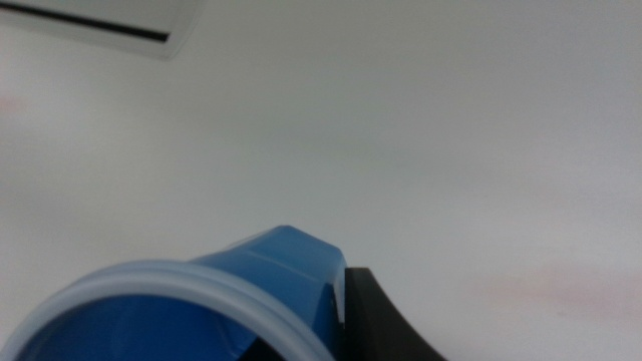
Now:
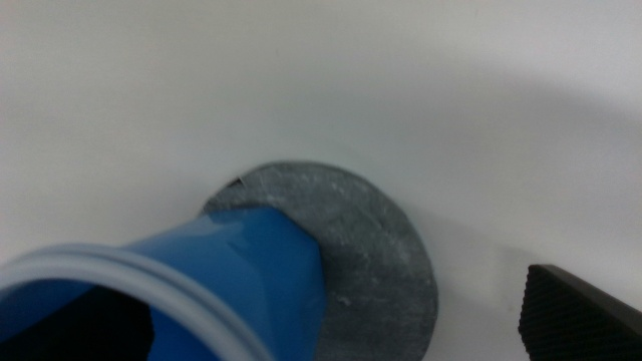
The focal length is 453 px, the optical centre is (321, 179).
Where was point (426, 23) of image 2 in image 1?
[362, 214]
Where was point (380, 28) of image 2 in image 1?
[345, 216]
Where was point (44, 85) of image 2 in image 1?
[209, 240]
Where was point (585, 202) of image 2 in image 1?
[426, 280]
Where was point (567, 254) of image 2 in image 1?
[422, 302]
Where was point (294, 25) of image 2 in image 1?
[314, 215]
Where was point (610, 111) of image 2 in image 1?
[429, 244]
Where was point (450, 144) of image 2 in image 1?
[374, 259]
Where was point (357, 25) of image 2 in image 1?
[337, 215]
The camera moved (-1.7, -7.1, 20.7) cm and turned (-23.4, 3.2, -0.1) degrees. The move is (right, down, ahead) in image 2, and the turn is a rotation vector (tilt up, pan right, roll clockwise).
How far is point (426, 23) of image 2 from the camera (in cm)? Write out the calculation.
In image 1: (362, 214)
Lens distortion: small
Corrected for the turn = (362, 214) rotated by (23.4, -3.2, 0.1) degrees = (338, 23)
Disparity in x = 338 - 426 = -88 px
Pixels from centre = 338 - 321 = 17 px
Depth = (focal length * move right - pixels from centre * move ahead) / disparity = (453 * (-1.7) - 17 * 20.7) / (-88) = (-770.1 - 351.9) / (-88) = -1122 / (-88) = 12.8 cm
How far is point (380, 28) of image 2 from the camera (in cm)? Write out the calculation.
In image 1: (345, 216)
Lens distortion: small
Corrected for the turn = (345, 216) rotated by (23.4, -3.2, 0.1) degrees = (320, 25)
Disparity in x = 320 - 380 = -60 px
Pixels from centre = 320 - 321 = -1 px
Depth = (focal length * move right - pixels from centre * move ahead) / disparity = (453 * (-1.7) - (-1) * 20.7) / (-60) = (-770.1 - (-20.7)) / (-60) = -749.4 / (-60) = 12.5 cm
